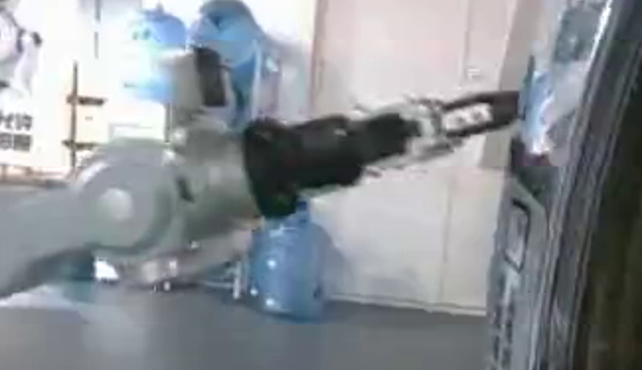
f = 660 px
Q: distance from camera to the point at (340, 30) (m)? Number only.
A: 3.21
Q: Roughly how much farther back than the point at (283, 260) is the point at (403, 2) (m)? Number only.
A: 0.60
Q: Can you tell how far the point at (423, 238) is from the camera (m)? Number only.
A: 3.19
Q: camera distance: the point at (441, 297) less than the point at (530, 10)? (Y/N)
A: N
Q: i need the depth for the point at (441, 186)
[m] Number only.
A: 3.20
